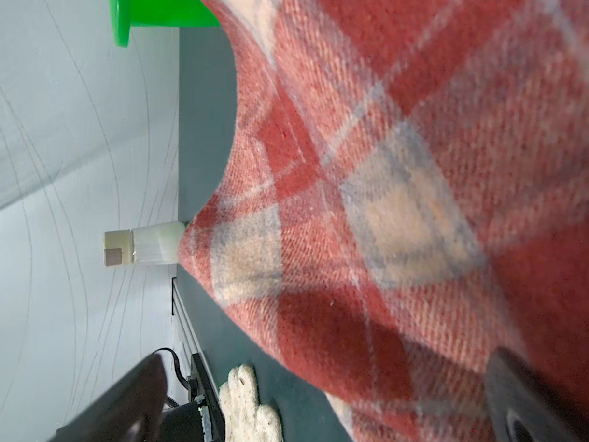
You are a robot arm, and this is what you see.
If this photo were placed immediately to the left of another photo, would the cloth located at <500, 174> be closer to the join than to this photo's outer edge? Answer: yes
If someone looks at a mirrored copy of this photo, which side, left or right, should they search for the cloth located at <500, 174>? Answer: left
